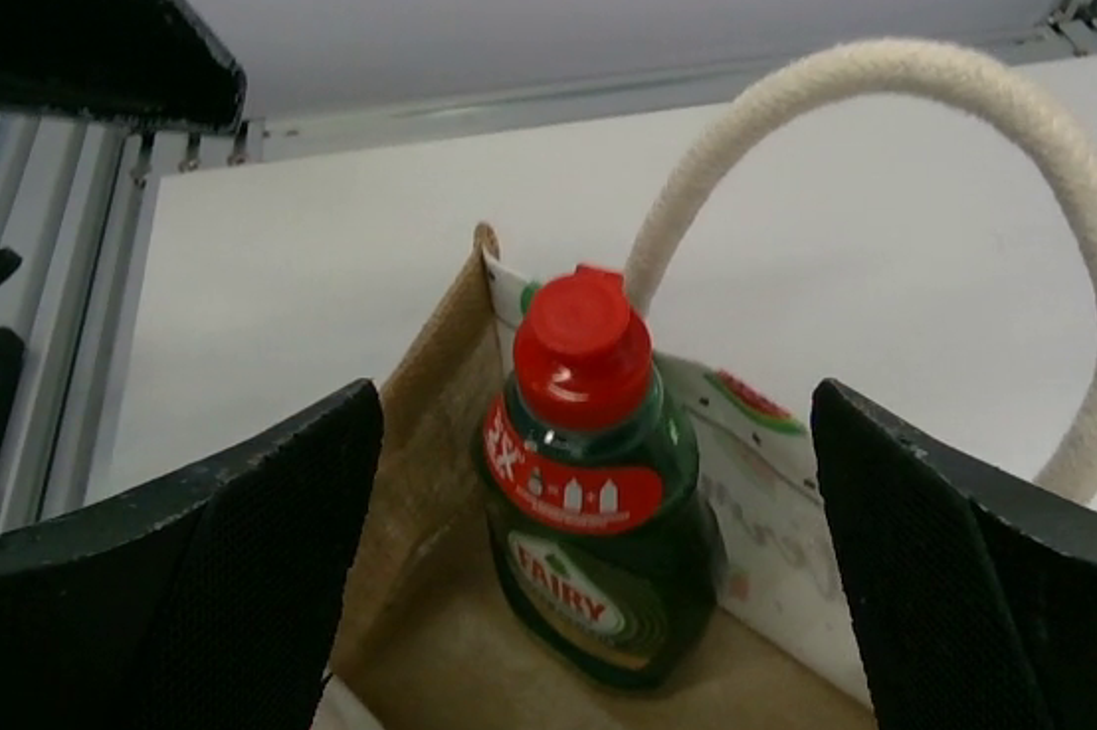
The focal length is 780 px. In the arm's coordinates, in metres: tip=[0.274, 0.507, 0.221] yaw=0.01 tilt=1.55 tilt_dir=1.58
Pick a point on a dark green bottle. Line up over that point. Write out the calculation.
Dark green bottle: pixel (606, 550)
Going straight down, the gripper lands at: (589, 476)
Gap right in the image ≈ 0.006 m
Gap up in the image ≈ -0.004 m
Image right, in the arm's axes = (cos(yaw), sin(yaw)) = (cos(0.01), sin(0.01)) = (1.000, 0.010)
Image up, in the arm's axes = (-sin(yaw), cos(yaw)) = (-0.010, 1.000)
Move = gap right · image right + gap up · image up = 0.006 · (1.000, 0.010) + (-0.004) · (-0.010, 1.000) = (0.006, -0.004) m
New position = tip + move = (0.274, 0.507) + (0.006, -0.004) = (0.280, 0.503) m
Distance to move = √(0.006² + (-0.004)²) = 0.007 m
Lined up already (within 0.02 m)? 0.007 < 0.02, so yes
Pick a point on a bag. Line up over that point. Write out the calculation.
Bag: pixel (436, 653)
Going straight down, the gripper lands at: (589, 476)
Gap right in the image ≈ -0.055 m
Gap up in the image ≈ 0.003 m
Image right, in the arm's axes = (cos(yaw), sin(yaw)) = (cos(0.01), sin(0.01)) = (1.000, 0.010)
Image up, in the arm's axes = (-sin(yaw), cos(yaw)) = (-0.010, 1.000)
Move = gap right · image right + gap up · image up = -0.055 · (1.000, 0.010) + 0.003 · (-0.010, 1.000) = (-0.055, 0.002) m
New position = tip + move = (0.274, 0.507) + (-0.055, 0.002) = (0.219, 0.509) m
Distance to move = √((-0.055)² + 0.002²) = 0.055 m
Lined up already (within 0.02 m)? 0.055 ≥ 0.02, so no
